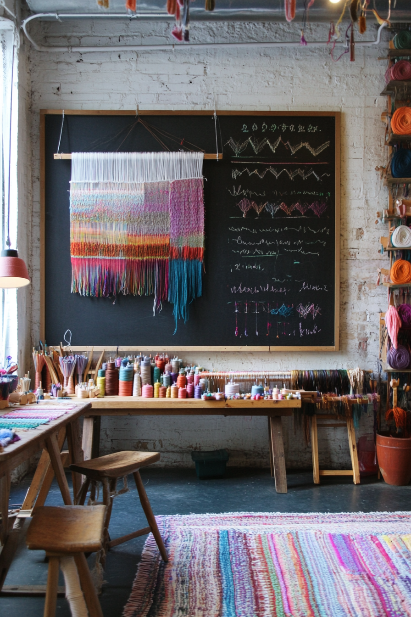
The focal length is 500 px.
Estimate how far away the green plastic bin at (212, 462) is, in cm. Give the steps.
Edges: (191, 457), (228, 457)
Real size ≈ 31.3 cm
Size in pixels = 228 - 191 = 37 px
Distance from the camera = focal length * real size / size in pixels = 500 * 31.3 / 37 = 423.0 cm
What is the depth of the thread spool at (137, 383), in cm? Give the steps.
Edges: (137, 371), (137, 396)
Real size ≈ 21.5 cm
Size in pixels = 396 - 371 = 25 px
Distance from the camera = focal length * real size / size in pixels = 500 * 21.5 / 25 = 430.0 cm
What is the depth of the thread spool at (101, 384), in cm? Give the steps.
Edges: (101, 369), (101, 397)
Real size ≈ 23.9 cm
Size in pixels = 397 - 369 = 28 px
Distance from the camera = focal length * real size / size in pixels = 500 * 23.9 / 28 = 426.8 cm
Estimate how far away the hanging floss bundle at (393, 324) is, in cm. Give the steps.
Edges: (386, 311), (397, 348)
Real size ≈ 32.5 cm
Size in pixels = sqrt((397 - 386)^2 + (348 - 311)^2) = 39 px
Distance from the camera = focal length * real size / size in pixels = 500 * 32.5 / 39 = 416.7 cm
